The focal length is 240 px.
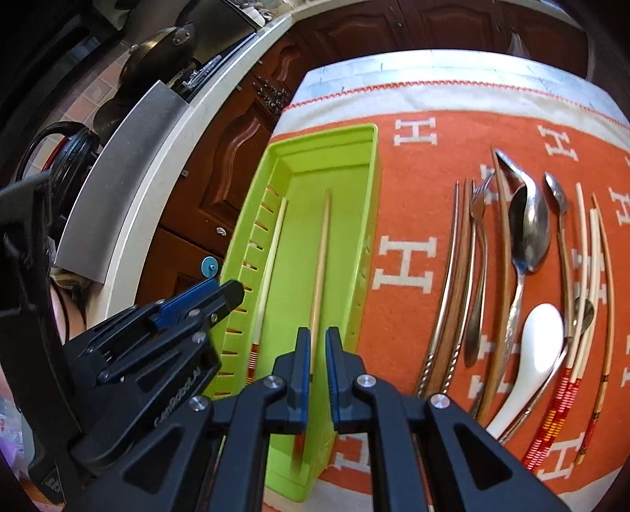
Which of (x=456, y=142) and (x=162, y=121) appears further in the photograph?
(x=162, y=121)

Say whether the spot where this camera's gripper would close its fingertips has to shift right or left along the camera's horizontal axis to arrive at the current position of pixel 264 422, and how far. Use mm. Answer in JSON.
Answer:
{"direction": "left", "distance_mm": 17}

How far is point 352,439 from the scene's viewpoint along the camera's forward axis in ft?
0.493

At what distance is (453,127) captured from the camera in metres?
0.188

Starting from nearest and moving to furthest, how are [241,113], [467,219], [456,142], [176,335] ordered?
[176,335], [467,219], [456,142], [241,113]

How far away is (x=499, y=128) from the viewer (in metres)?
0.163

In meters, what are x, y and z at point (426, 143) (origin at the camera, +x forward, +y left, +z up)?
(0.198, -0.110, 0.128)

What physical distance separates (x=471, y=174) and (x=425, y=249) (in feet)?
0.286

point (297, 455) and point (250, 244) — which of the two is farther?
point (250, 244)

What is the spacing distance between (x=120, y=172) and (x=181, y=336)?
32.3 cm

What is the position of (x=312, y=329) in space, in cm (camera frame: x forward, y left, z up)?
(18.6, 0.3, -4.5)

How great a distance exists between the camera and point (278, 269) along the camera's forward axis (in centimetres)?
22.6

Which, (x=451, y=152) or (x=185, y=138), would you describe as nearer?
(x=451, y=152)

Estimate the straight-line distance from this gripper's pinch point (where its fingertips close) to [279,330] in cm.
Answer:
8.5

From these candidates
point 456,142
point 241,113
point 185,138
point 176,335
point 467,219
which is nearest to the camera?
point 176,335

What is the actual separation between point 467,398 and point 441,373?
2.9 cm

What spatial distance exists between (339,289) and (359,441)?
0.406ft

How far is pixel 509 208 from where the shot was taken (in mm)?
133

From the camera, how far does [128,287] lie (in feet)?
0.784

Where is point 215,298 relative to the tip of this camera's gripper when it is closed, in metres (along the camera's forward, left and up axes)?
(0.012, 0.064, 0.020)

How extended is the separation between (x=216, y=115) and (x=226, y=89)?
61mm

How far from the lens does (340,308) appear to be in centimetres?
18.9

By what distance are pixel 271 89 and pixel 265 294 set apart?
0.533 meters

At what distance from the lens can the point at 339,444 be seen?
15.2cm

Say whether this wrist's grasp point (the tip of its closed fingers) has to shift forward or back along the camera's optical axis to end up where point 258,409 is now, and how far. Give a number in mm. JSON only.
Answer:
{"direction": "back", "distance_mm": 64}

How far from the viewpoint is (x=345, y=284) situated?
0.193m

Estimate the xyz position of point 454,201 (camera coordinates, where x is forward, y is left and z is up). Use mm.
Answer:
(171, -115, 58)
